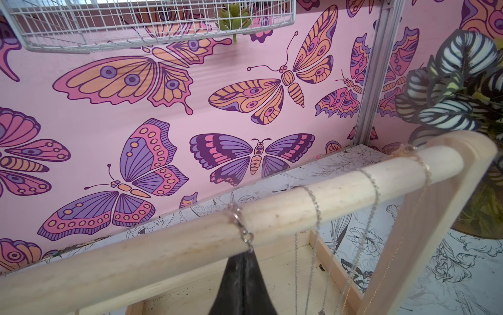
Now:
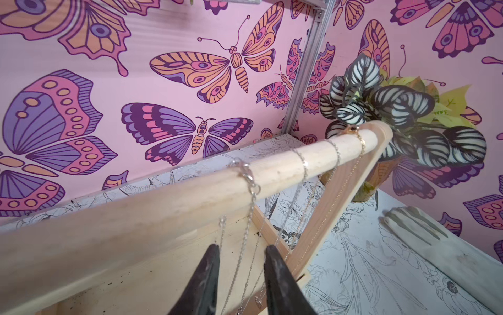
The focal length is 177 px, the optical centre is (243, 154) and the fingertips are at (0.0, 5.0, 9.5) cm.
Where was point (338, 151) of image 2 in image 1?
[375, 184]
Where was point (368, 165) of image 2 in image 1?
[456, 196]
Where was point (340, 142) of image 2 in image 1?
[382, 170]
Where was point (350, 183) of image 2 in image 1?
[428, 221]
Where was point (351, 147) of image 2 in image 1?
[402, 177]
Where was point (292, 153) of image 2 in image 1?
[302, 191]
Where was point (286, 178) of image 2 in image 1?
[289, 222]
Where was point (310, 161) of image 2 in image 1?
[325, 200]
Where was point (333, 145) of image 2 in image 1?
[368, 176]
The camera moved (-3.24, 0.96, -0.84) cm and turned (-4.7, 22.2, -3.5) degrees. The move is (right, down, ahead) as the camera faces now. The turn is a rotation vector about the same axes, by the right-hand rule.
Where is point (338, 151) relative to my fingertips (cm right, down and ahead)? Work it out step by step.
Same point in image 1: (375, 184)
Lens distortion: small
Without the rotation = (375, 184) rotated by (4.7, -22.2, 3.5) degrees = (287, 170)
Parallax in x = 287 - 338 = -51 px
Pixels from centre = 287 - 243 = 44 px
Depth = (focal length * move right - pixels from centre * move ahead) / parallax = (177 * (-3.24) - 44 * (-0.84)) / (-51) = (-573.48 - (-36.96)) / (-51) = -536.52 / (-51) = 10.5 cm
Right of the camera = (x - centre x) * depth / focal length = (338 - 243) * 10.5 / 177 = 5.6 cm
Down from the camera = (y - centre y) * depth / focal length = (151 - 154) * 10.5 / 177 = -0.2 cm
Offset = (right, down, depth) - fingertips = (5.6, -0.2, 10.5) - (0.0, 5.0, 9.5) = (5.6, -5.2, 1.0) cm
Between the fingers? no
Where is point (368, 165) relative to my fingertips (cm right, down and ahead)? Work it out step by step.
Same point in image 1: (456, 196)
Lens distortion: small
Without the rotation = (456, 196) rotated by (4.7, -22.2, 3.5) degrees = (334, 179)
Parallax in x = 334 - 368 = -34 px
Pixels from centre = 334 - 243 = 91 px
Depth = (focal length * move right - pixels from centre * move ahead) / parallax = (177 * (-3.24) - 91 * (-0.84)) / (-34) = (-573.48 - (-76.44)) / (-34) = -497.04 / (-34) = 14.6 cm
Right of the camera = (x - centre x) * depth / focal length = (368 - 243) * 14.6 / 177 = 10.3 cm
Down from the camera = (y - centre y) * depth / focal length = (165 - 154) * 14.6 / 177 = 0.9 cm
Offset = (right, down, depth) - fingertips = (10.3, 0.9, 14.6) - (0.0, 5.0, 9.5) = (10.3, -4.1, 5.1) cm
Between the fingers? no
